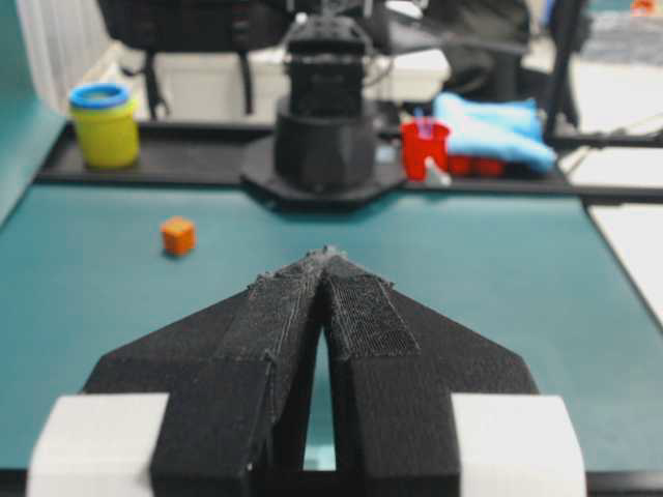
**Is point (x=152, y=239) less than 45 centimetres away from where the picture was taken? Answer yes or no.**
No

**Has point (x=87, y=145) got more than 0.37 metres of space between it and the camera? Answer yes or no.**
Yes

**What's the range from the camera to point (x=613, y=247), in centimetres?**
Approximately 66.1 centimetres.

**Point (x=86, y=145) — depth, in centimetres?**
About 81.2 centimetres from the camera.

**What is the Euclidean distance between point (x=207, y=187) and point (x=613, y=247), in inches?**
Around 18.0 inches, point to point.

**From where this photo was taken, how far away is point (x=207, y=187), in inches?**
31.2 inches or so.

